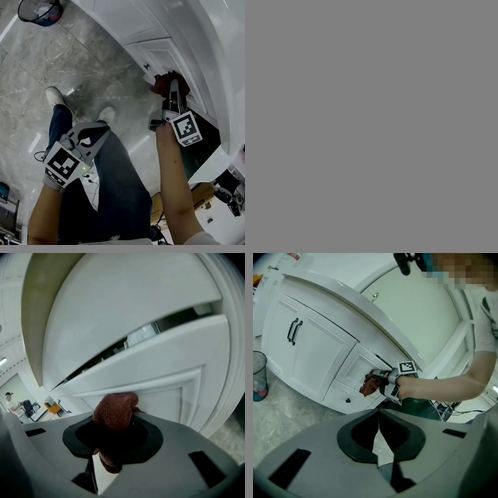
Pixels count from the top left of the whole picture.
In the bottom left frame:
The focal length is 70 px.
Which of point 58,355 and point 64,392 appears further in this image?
point 64,392

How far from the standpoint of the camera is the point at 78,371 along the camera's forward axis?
9.5 cm

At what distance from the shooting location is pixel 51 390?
0.884 feet

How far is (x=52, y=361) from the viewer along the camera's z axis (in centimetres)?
10.6

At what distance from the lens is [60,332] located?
6.0cm

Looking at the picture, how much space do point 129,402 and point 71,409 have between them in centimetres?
35.2

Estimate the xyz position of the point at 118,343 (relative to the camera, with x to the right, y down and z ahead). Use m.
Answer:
(-0.002, -0.025, 0.054)

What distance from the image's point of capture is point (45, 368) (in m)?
0.145

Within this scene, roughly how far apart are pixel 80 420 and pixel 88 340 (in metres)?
0.081

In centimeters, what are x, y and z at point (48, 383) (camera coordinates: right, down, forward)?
(-33.2, 3.8, 22.8)

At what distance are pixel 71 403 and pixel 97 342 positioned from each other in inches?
10.53

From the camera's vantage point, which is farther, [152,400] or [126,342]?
[152,400]

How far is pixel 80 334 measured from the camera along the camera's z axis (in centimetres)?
5.5

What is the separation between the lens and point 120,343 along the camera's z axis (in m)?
0.055

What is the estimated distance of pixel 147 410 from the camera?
102mm

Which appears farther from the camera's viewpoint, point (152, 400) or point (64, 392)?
point (64, 392)

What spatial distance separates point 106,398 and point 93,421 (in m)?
0.029

